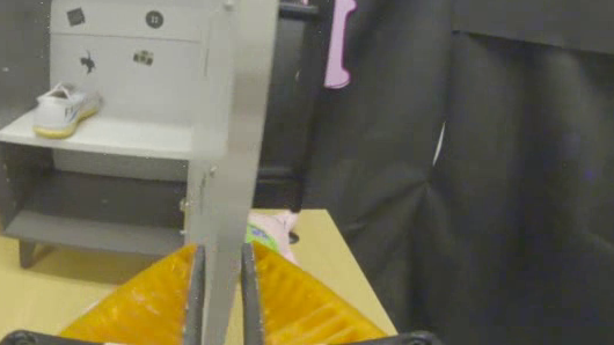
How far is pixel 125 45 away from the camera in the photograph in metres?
0.601

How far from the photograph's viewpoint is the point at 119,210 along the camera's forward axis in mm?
644

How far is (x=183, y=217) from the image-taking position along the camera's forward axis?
0.675 metres

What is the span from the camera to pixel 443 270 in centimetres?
116.0

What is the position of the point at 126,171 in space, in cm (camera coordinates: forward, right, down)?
(75.6, -38.4, 0.8)

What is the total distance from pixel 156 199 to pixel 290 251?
309 mm

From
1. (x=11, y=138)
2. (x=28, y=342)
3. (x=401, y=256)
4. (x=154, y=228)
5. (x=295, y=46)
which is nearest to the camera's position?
(x=28, y=342)

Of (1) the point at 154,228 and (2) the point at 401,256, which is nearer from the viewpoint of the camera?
(1) the point at 154,228

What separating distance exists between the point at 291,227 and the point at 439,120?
65.8 centimetres

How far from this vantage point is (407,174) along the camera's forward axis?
1.271m

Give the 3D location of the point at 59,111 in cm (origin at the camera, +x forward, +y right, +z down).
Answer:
(47.9, -37.0, -9.5)

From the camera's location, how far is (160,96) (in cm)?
66.2

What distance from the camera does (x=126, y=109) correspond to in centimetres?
65.6

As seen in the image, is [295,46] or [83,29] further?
[295,46]

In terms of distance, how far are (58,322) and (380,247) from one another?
3.670ft

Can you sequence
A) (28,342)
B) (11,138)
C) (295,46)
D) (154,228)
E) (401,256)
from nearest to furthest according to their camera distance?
1. (28,342)
2. (11,138)
3. (154,228)
4. (295,46)
5. (401,256)

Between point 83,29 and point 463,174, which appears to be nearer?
point 83,29

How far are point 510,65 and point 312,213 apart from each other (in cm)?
70.3

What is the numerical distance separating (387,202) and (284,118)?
0.506 meters

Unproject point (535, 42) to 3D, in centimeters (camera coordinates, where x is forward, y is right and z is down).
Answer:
(78.0, 60.0, -32.6)

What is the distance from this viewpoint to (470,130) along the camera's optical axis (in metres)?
1.068

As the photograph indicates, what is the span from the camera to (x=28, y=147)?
564 millimetres

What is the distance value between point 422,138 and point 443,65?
27.7 centimetres
